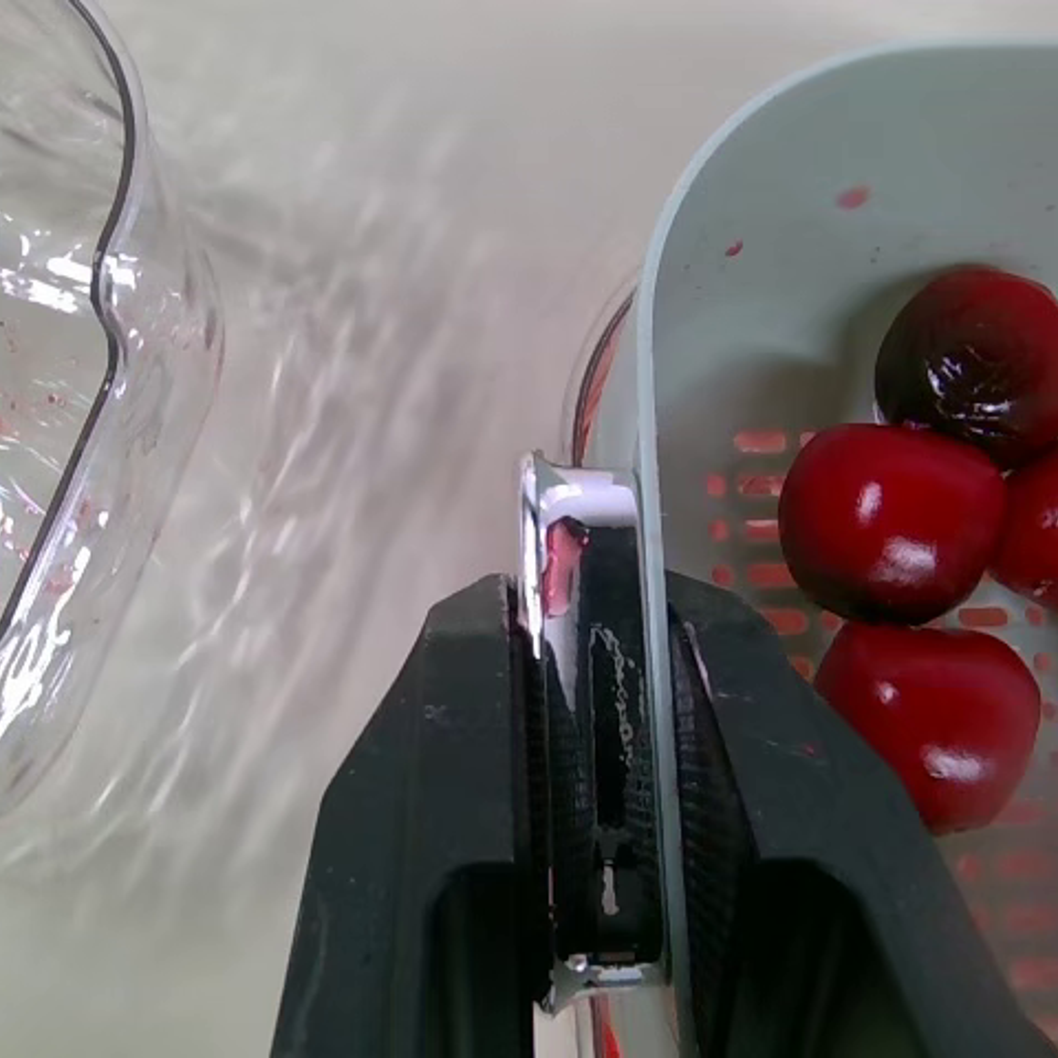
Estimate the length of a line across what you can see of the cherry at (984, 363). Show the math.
True size: about 2.4 cm
Opposite edges: (956, 436), (1019, 276)
Apparent size = sqrt((1019 - 956)^2 + (436 - 276)^2) = 172 px
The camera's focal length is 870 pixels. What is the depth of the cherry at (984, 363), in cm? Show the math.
Depth = focal length * true size / apparent size = 870 * 2.4 / 172 = 12.1 cm
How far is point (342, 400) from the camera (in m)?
0.188
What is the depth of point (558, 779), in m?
0.071
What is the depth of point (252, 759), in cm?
17.5
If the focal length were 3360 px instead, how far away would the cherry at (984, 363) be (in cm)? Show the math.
Depth = focal length * true size / apparent size = 3360 * 2.4 / 172 = 46.9 cm
